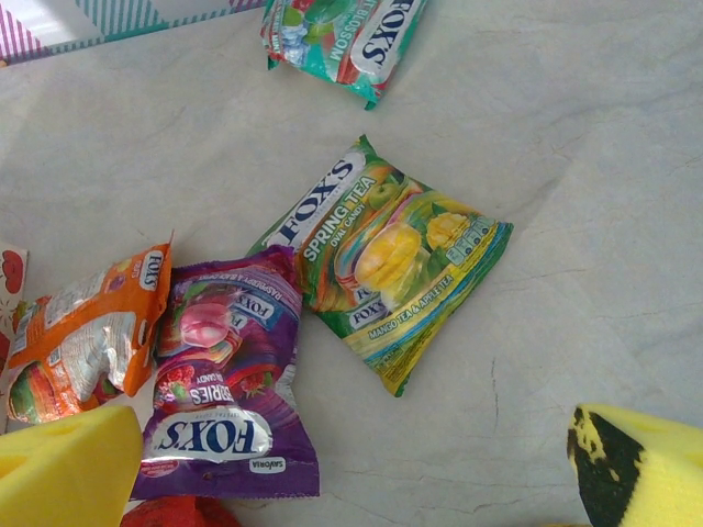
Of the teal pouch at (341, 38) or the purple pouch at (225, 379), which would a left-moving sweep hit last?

The purple pouch

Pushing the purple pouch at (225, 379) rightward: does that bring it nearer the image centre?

Yes

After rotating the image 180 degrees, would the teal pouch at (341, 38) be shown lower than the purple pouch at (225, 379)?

Yes

